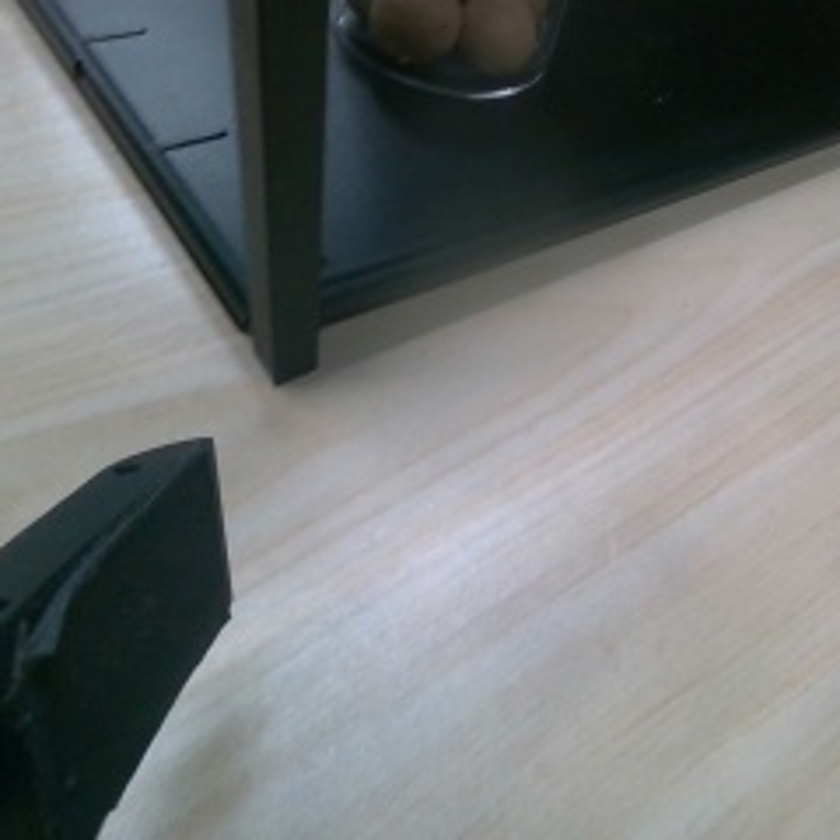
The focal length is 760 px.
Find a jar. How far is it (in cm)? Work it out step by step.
Pixel: (456, 47)
Opposite edges: (348, 49), (551, 49)
Size in pixels = 551 - 348 = 203 px
Actual size ≈ 5.6 cm
Distance from the camera = focal length · actual size / size in pixels = 760 · 5.6 / 203 = 21.0 cm
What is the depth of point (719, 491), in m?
0.159
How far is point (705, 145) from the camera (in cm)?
22.1
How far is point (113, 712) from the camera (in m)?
0.069
